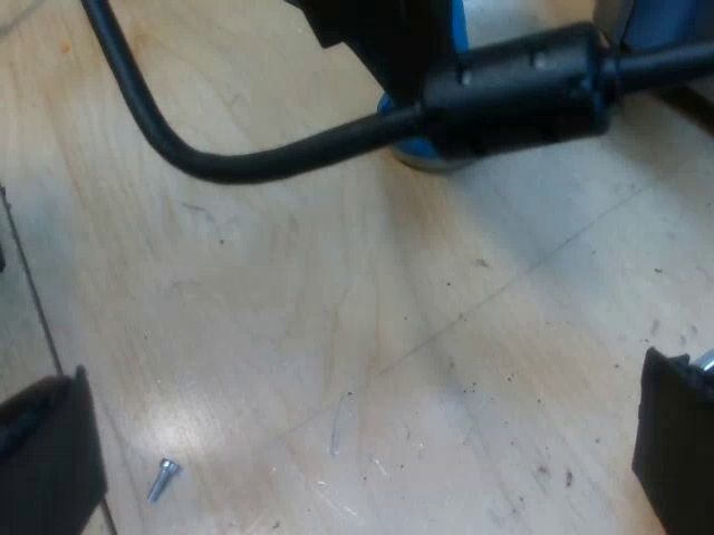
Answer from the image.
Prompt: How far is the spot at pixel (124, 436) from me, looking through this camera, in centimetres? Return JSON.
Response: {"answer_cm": 23.1}

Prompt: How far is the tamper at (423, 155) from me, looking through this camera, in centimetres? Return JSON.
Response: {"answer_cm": 25.9}

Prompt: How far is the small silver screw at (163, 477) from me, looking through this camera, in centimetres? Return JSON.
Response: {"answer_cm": 21.9}

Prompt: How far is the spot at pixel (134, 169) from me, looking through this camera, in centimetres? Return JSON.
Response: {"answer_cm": 29.9}

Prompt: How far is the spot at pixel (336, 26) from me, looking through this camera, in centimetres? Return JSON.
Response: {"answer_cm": 20.9}

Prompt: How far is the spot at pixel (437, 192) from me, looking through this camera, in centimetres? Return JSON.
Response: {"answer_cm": 25.9}

